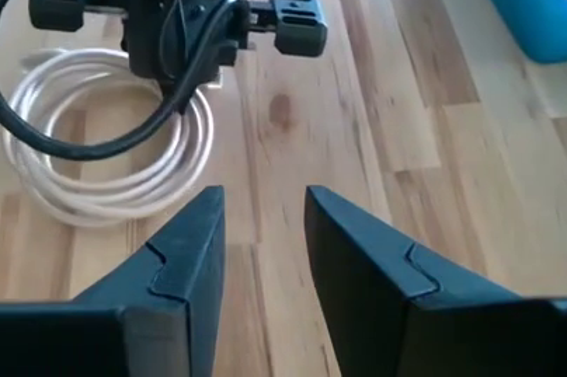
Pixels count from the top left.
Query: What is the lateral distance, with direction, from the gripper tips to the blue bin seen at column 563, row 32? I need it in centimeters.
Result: Estimate: 22.8 centimeters to the right.
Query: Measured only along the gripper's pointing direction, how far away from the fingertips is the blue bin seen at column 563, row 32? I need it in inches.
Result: 9.0 inches more.
